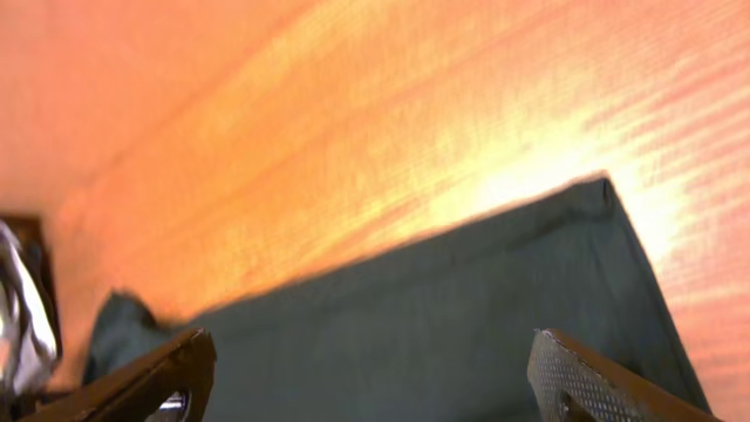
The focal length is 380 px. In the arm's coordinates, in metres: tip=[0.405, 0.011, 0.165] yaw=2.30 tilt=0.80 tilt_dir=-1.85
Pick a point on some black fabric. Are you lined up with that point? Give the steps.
Black fabric: pixel (389, 341)
Spot straight below the gripper: (504, 317)
Gap right in the image ~ -0.083 m
Gap up in the image ~ -0.020 m
Image right, in the arm's axes = (cos(yaw), sin(yaw)) = (cos(2.30), sin(2.30)) = (-0.666, 0.746)
Image up, in the arm's axes = (-sin(yaw), cos(yaw)) = (-0.746, -0.666)
Move = gap right * image right + gap up * image up = -0.083 * (-0.666, 0.746) + (-0.020) * (-0.746, -0.666) = (0.070, -0.049) m
Goal = tip + move = (0.405, 0.011) + (0.070, -0.049) = (0.475, -0.038) m
Distance to move = sqrt(0.070**2 + (-0.049)**2) = 0.085 m
Lined up (within 0.02 m)? 0.085 >= 0.02, so no
